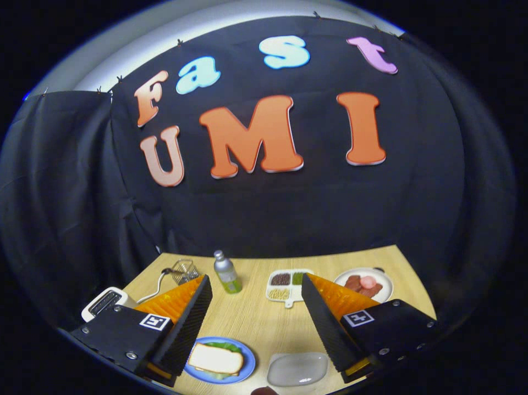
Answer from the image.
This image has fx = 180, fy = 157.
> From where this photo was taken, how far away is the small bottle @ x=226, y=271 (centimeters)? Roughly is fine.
Somewhere near 49 cm.
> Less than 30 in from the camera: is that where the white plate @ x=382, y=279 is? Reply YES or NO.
YES.
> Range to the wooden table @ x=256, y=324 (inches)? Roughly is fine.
15 in or so.
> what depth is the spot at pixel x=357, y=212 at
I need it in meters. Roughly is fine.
Its depth is about 0.58 m.
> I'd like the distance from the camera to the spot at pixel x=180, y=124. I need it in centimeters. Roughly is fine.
That's 61 cm.
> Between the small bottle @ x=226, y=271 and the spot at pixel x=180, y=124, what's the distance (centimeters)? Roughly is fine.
About 65 cm apart.
